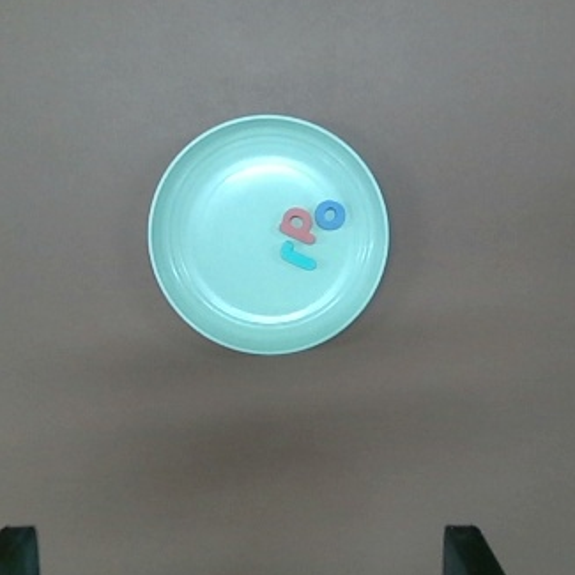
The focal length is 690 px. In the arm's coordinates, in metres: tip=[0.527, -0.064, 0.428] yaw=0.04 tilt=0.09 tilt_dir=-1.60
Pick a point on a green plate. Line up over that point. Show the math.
Green plate: at (227, 283)
Going straight down, the gripper lands at: (278, 265)
Offset right in the picture ≈ -0.044 m
Offset up in the picture ≈ -0.015 m
Picture right, in the arm's axes = (cos(yaw), sin(yaw)) = (cos(0.04), sin(0.04)) = (0.999, 0.040)
Picture up, in the arm's axes = (-sin(yaw), cos(yaw)) = (-0.040, 0.999)
Move = offset right · picture right + offset up · picture up = -0.044 · (0.999, 0.040) + (-0.015) · (-0.040, 0.999) = (-0.043, -0.017) m
Target = tip + move = (0.527, -0.064) + (-0.043, -0.017) = (0.484, -0.081) m
Length of the move = √((-0.043)² + (-0.017)²) = 0.046 m
Lined up before moving (within 0.02 m)? 0.046 ≥ 0.02, so no
